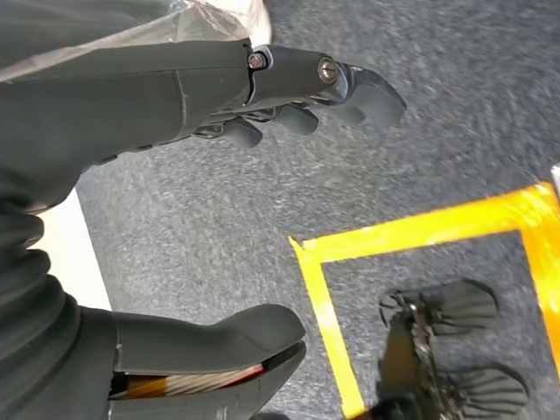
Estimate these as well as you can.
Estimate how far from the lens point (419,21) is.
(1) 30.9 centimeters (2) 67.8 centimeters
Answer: (2) 67.8 centimeters
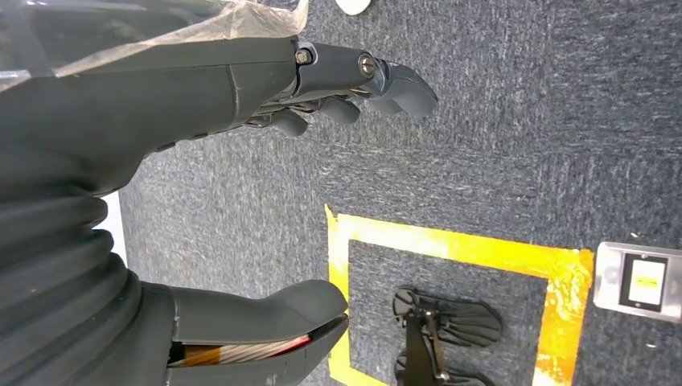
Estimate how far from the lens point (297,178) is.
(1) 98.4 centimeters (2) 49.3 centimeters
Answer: (1) 98.4 centimeters
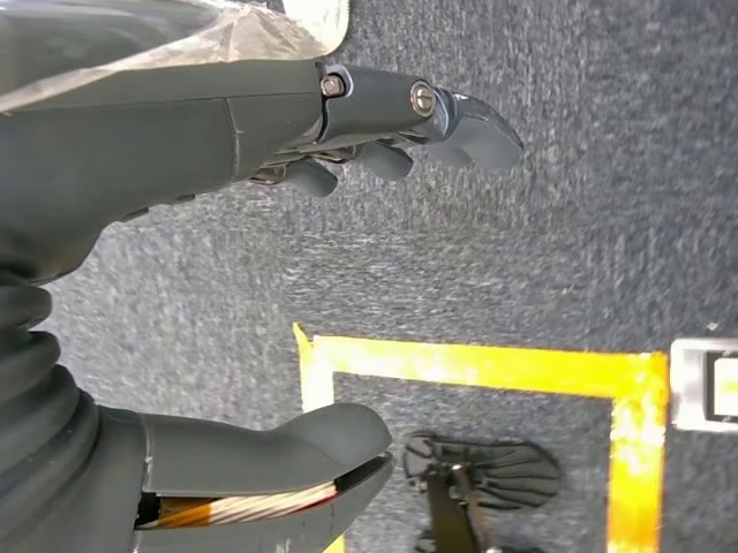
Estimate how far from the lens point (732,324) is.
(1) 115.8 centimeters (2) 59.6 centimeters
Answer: (2) 59.6 centimeters
